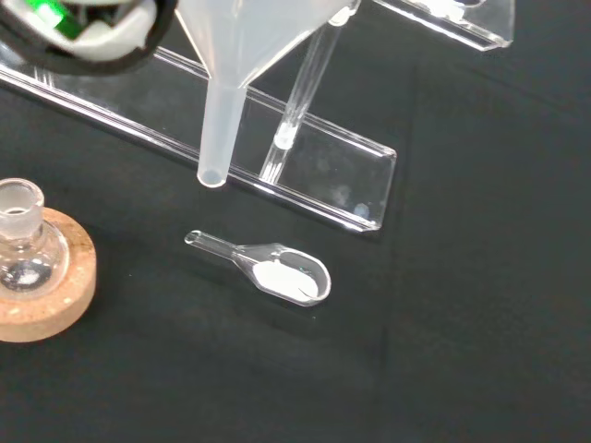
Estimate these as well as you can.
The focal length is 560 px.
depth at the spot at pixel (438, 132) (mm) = 560
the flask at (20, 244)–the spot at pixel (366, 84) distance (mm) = 371
